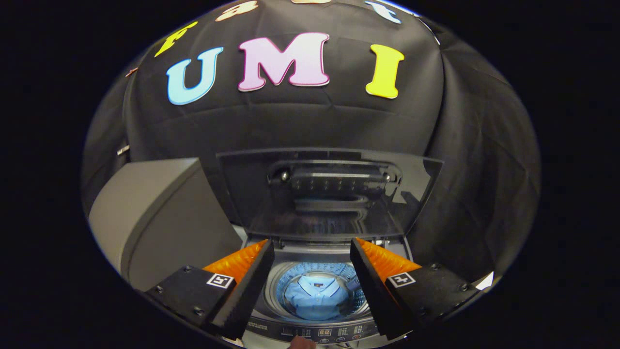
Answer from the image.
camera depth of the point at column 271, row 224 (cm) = 29.2
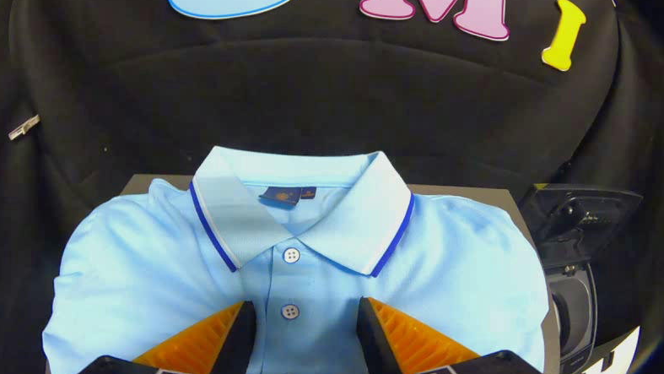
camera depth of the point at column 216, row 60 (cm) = 51.3
